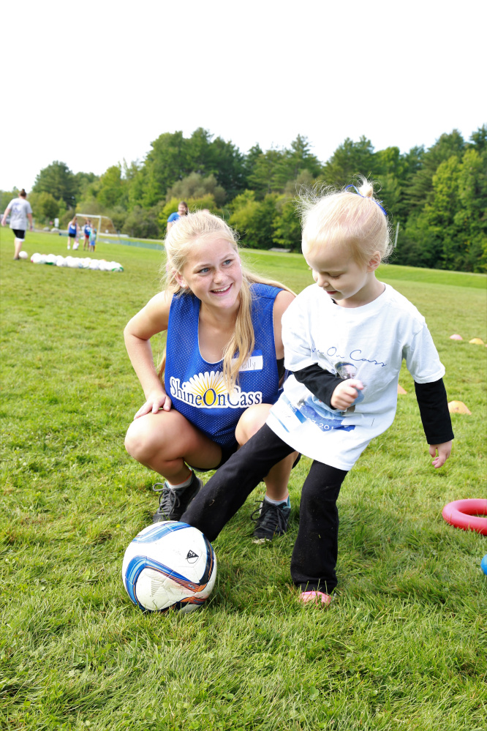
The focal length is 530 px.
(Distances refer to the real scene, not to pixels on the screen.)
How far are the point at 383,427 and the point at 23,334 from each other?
222 inches

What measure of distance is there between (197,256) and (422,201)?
228ft

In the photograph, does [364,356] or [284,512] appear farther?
[284,512]

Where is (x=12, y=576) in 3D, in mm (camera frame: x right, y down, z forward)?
(-986, 904, 2281)

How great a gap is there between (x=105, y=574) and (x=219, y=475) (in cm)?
66

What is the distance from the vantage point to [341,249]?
1984 millimetres

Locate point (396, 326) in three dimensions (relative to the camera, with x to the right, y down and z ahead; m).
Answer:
(0.62, -0.16, 2.17)

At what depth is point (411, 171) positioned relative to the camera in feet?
240

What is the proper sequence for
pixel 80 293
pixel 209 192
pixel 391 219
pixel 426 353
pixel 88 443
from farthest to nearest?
pixel 209 192 → pixel 80 293 → pixel 88 443 → pixel 391 219 → pixel 426 353

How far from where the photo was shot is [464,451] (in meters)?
4.20

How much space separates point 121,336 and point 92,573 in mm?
5276

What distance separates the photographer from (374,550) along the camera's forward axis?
8.82 ft

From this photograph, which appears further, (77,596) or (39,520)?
(39,520)

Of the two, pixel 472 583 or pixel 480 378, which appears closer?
pixel 472 583

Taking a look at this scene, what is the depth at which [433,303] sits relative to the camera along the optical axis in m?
17.0

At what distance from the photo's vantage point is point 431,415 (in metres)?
2.26

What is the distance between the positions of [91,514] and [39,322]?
533cm

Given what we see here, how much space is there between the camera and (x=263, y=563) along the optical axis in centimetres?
253

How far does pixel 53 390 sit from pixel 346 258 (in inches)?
139

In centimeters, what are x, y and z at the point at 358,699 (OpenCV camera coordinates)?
(38, 109, 175)

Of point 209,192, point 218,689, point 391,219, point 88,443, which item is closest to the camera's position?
point 218,689

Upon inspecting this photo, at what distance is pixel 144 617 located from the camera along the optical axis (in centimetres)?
208

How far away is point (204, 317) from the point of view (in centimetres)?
281
